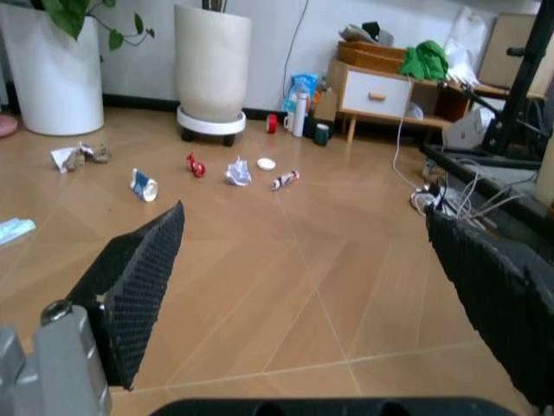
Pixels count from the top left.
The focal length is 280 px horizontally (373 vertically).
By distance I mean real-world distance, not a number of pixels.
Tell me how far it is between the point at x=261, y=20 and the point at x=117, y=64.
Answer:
roughly 94.9 centimetres
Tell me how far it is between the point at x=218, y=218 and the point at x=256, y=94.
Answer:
roughly 116.6 centimetres
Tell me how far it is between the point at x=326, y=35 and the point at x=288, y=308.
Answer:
roughly 168.1 centimetres
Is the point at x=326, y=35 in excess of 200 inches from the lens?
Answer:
no
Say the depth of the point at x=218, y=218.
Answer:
roughly 101.5 centimetres
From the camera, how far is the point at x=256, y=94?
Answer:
roughly 198.4 centimetres
